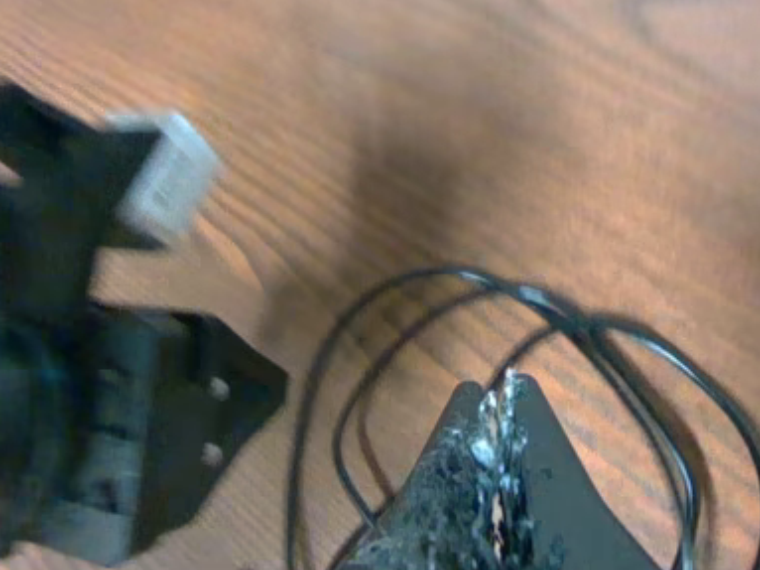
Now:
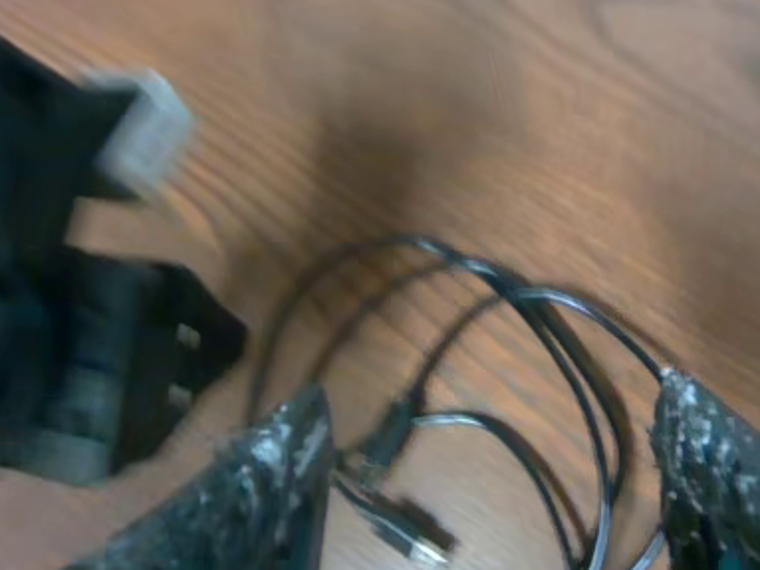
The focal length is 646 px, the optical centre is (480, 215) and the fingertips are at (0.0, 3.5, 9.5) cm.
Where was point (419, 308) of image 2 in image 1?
[466, 341]
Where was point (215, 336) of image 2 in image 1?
[248, 385]
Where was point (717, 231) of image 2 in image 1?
out of view
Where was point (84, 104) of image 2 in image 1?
[104, 148]
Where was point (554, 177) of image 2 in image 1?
[605, 194]
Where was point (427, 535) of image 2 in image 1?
out of view
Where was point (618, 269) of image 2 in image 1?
[679, 291]
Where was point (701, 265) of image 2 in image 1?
out of view
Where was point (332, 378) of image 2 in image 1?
[374, 418]
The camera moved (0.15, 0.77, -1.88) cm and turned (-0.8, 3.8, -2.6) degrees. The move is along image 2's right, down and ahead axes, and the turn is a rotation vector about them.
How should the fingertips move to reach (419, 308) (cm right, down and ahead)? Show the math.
Same point in image 1: (466, 341)
Lens distortion: small
Without the rotation = (466, 341) rotated by (0.8, -3.8, 2.6) degrees = (418, 330)
Parallax in y = 330 - 308 = 22 px
Pixels from centre = 330 - 215 = 115 px
Depth = (focal length * move down - pixels from centre * move ahead) / parallax = (646 * 0.77 - 115 * (-1.88)) / 22 = (497.42 - (-216.2)) / 22 = 713.62 / 22 = 32.4 cm
Right of the camera = (x - centre x) * depth / focal length = (419 - 480) * 32.4 / 646 = -3.1 cm
Down from the camera = (y - centre y) * depth / focal length = (308 - 215) * 32.4 / 646 = 4.7 cm
From the fingertips = (right, down, depth) - fingertips = (-3.1, 4.7, 32.4) - (0.0, 3.5, 9.5) = (-3.1, 1.2, 22.9) cm
Between the fingers? no
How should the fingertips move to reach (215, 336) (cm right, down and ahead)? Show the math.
Same point in image 1: (248, 385)
Lens distortion: small
Without the rotation = (248, 385) rotated by (0.8, -3.8, 2.6) degrees = (192, 368)
Parallax in y = 368 - 336 = 32 px
Pixels from centre = 368 - 215 = 153 px
Depth = (focal length * move down - pixels from centre * move ahead) / parallax = (646 * 0.77 - 153 * (-1.88)) / 32 = (497.42 - (-287.64)) / 32 = 785.06 / 32 = 24.5 cm
Right of the camera = (x - centre x) * depth / focal length = (215 - 480) * 24.5 / 646 = -10.1 cm
Down from the camera = (y - centre y) * depth / focal length = (336 - 215) * 24.5 / 646 = 4.6 cm
From the fingertips = (right, down, depth) - fingertips = (-10.1, 4.6, 24.5) - (0.0, 3.5, 9.5) = (-10.1, 1.1, 15.0) cm
Between the fingers? no
